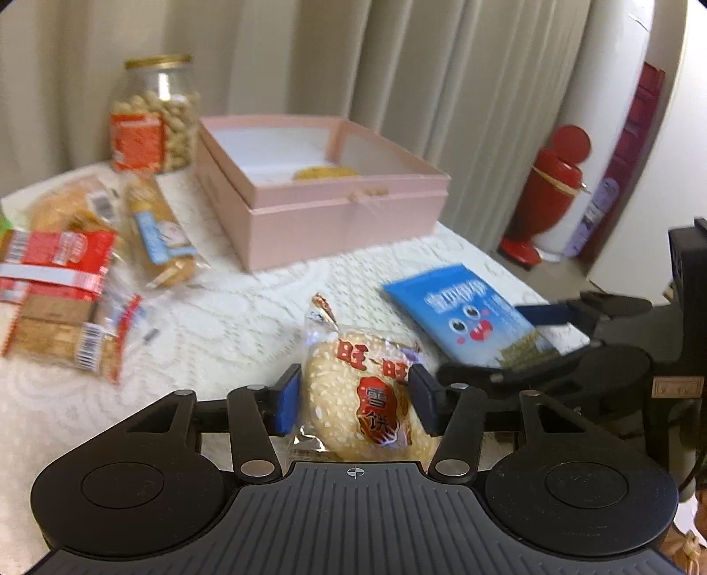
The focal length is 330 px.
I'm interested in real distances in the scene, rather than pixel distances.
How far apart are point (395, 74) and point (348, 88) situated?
4.00 inches

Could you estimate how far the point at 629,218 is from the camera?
43.47 inches

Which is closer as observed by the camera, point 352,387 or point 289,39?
point 352,387

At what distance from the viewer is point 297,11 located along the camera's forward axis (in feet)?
1.221

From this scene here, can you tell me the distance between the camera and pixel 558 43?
2.214 ft

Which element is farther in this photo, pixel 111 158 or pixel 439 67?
pixel 439 67

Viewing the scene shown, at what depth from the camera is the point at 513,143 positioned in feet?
2.715

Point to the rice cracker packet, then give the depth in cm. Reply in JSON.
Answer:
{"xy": [369, 398], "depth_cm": 13.2}

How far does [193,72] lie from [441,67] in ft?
1.388

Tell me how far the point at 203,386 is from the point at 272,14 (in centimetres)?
49.3

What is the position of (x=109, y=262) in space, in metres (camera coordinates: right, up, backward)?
(-0.166, 0.018, -0.183)

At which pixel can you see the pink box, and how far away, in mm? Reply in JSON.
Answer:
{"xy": [345, 220], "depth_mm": 257}

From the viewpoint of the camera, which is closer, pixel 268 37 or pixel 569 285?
pixel 268 37

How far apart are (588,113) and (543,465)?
4.923 feet

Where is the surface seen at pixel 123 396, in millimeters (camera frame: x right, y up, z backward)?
(-123, -59, -141)

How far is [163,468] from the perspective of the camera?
0.176ft

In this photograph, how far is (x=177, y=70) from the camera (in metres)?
0.282

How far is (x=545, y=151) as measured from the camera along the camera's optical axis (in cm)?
108.1

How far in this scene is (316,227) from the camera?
243 mm
